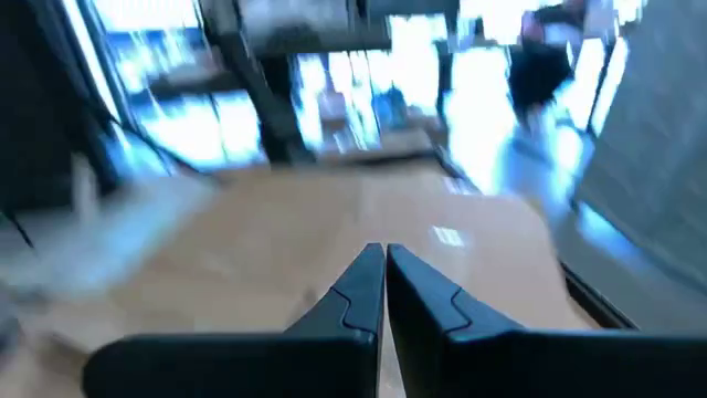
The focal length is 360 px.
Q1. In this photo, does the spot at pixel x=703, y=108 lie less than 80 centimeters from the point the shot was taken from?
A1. no

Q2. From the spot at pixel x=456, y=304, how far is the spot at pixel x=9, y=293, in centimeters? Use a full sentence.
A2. The segment joining the spot at pixel x=456, y=304 and the spot at pixel x=9, y=293 has a length of 67.1 centimeters.

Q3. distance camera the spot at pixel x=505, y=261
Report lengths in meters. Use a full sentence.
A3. The estimated depth of the spot at pixel x=505, y=261 from the camera is 0.483 meters.

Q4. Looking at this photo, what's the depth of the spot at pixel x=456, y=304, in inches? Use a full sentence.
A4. From where the picture was taken, the spot at pixel x=456, y=304 is about 2.6 inches away.

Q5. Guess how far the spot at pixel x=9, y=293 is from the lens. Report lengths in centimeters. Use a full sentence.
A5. The z-distance from the camera to the spot at pixel x=9, y=293 is 49.7 centimeters.

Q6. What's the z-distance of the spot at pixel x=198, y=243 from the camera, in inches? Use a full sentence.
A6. From the viewpoint of this photo, the spot at pixel x=198, y=243 is 21.9 inches away.

